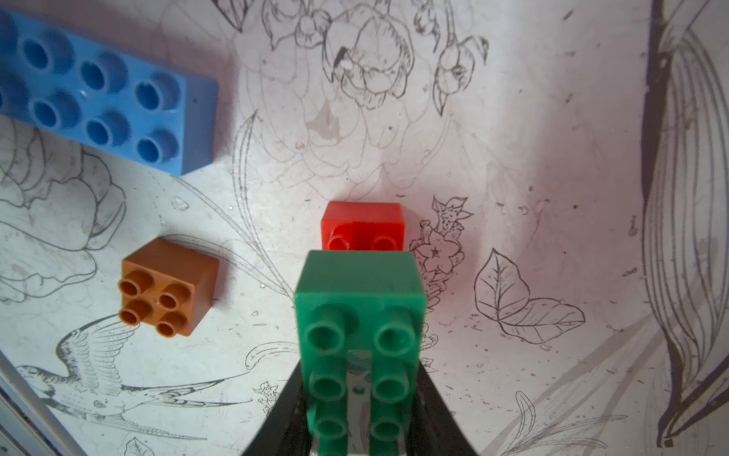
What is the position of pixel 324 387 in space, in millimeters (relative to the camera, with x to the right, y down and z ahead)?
(-9, 40, 66)

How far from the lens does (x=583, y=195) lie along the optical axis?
105 mm

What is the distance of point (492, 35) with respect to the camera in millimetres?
86

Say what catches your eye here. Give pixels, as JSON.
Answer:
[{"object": "green brick", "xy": [361, 284]}]

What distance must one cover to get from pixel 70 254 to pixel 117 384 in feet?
0.308

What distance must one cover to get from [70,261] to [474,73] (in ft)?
0.671

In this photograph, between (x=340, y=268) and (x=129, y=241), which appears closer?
(x=340, y=268)

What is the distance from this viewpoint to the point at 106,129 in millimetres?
85

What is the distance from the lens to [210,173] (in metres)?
0.109

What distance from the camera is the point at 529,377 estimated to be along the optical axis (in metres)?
0.148

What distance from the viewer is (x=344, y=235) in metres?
0.094

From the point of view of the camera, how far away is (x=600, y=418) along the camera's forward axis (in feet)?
0.523

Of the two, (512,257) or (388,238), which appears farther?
(512,257)

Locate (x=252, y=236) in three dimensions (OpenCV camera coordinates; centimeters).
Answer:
(-4.9, 0.6, 12.0)

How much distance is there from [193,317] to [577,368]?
20.3cm

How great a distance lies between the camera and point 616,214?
10.8 centimetres

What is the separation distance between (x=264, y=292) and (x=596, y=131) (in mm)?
157

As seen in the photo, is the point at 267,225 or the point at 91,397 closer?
the point at 267,225
